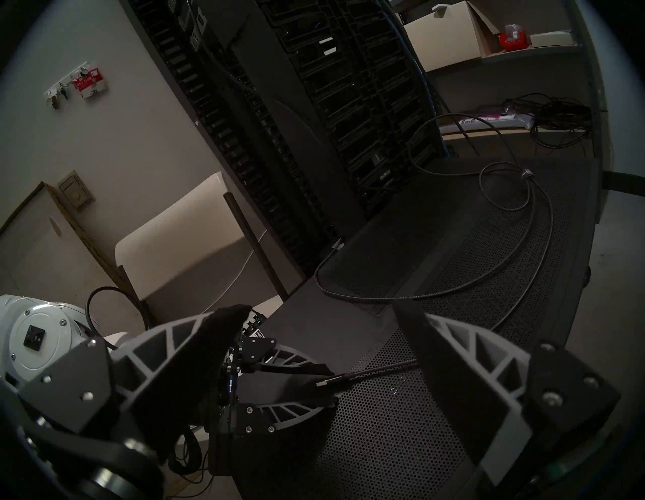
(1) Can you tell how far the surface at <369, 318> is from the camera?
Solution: Roughly 28.7cm.
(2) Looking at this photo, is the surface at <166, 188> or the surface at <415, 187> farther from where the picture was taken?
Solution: The surface at <166, 188>.
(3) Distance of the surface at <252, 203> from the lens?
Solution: Roughly 105.9cm.
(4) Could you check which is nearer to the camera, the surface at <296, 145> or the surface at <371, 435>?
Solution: The surface at <371, 435>.
